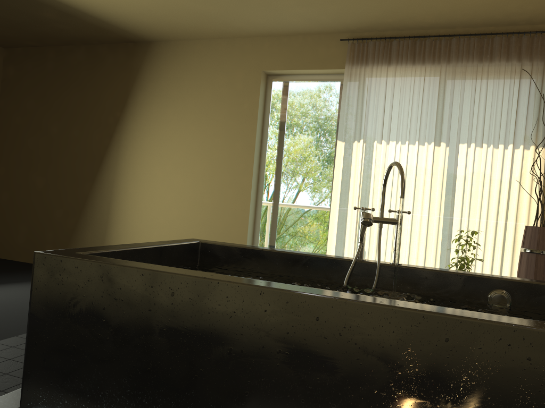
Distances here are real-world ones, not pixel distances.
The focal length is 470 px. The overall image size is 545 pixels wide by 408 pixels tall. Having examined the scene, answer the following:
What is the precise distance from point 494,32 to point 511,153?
107 cm

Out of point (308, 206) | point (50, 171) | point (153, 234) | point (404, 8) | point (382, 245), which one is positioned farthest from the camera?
point (50, 171)

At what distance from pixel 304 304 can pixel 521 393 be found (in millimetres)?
539

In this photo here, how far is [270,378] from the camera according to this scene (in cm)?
128

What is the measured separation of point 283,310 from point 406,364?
336mm

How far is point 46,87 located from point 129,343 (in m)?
5.22

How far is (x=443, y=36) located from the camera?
4170 mm

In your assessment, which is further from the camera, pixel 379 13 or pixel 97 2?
pixel 97 2

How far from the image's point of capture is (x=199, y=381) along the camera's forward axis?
135cm

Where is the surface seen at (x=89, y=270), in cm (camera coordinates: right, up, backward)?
(-58, -23, -150)

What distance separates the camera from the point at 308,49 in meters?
4.63

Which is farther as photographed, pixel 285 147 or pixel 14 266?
pixel 14 266

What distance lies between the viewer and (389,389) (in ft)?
3.84

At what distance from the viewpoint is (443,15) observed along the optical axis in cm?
393

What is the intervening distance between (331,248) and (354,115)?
1.27 metres

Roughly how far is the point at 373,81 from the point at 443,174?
106 cm

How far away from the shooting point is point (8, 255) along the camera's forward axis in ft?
19.2

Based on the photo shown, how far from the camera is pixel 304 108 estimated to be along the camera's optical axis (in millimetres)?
4801

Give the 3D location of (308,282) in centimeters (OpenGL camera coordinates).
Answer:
(16, -38, -210)

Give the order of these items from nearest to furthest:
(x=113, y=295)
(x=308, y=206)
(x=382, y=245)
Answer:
(x=113, y=295) < (x=382, y=245) < (x=308, y=206)

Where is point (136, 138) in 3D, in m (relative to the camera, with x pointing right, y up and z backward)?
(-1.52, 0.65, -5.28)

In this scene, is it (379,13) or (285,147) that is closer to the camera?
(379,13)

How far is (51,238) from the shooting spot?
5634 millimetres
